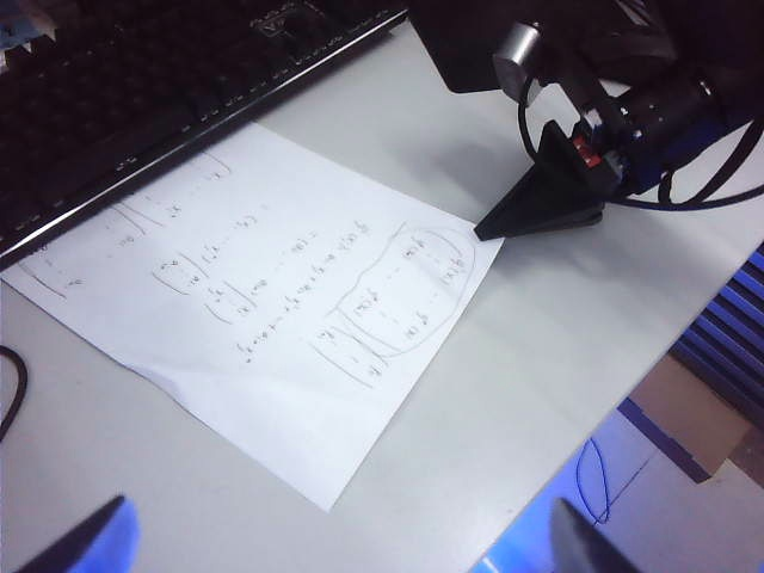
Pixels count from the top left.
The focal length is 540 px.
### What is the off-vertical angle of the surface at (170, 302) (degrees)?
90°

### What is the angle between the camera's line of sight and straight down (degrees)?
35°

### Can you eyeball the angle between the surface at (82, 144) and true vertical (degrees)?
83°

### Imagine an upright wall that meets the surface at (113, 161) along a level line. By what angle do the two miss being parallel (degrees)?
34°

